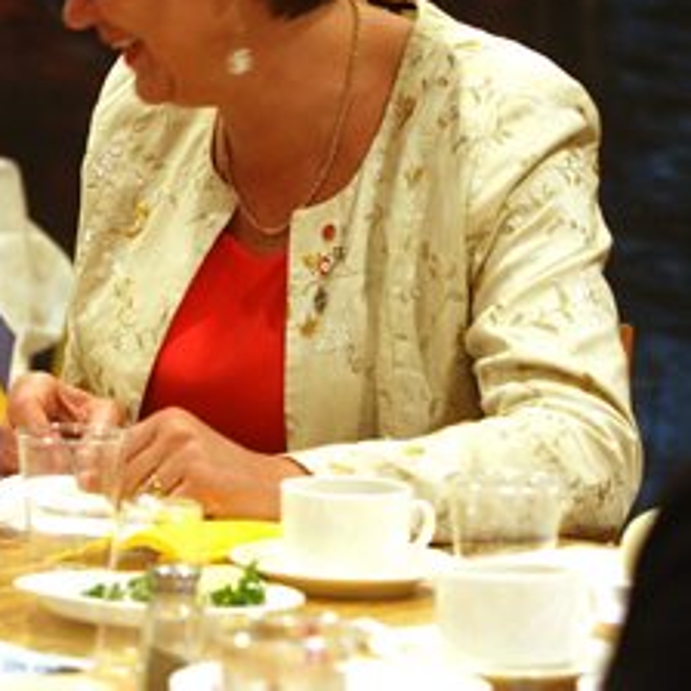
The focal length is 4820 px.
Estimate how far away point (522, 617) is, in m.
3.30
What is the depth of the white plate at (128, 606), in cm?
361.2
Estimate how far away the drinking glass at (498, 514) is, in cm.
363.7
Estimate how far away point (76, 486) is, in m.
4.00
